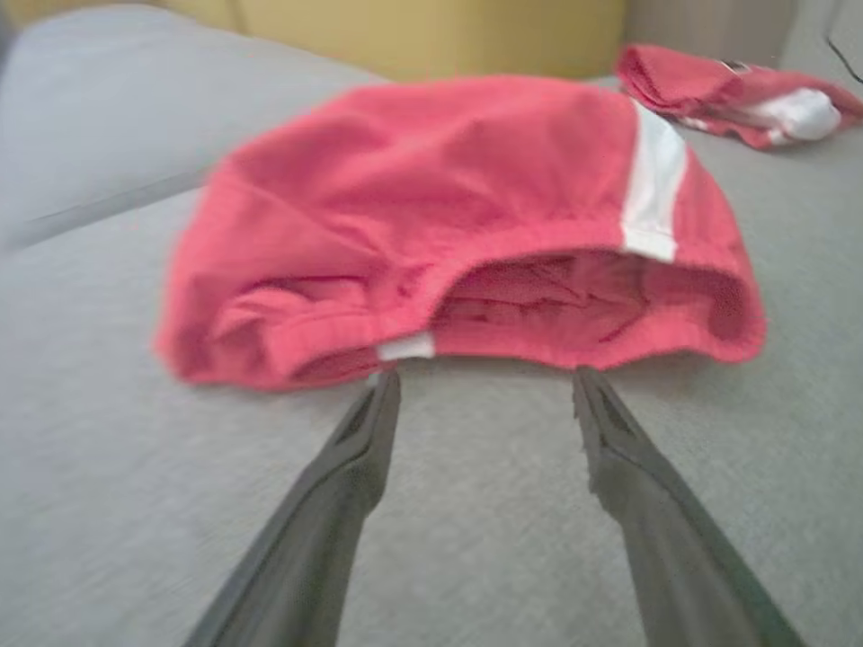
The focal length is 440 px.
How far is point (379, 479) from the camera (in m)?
0.09
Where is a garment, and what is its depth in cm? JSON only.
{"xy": [477, 217], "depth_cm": 17.2}
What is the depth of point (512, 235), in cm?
16.7
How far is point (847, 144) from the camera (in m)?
0.37
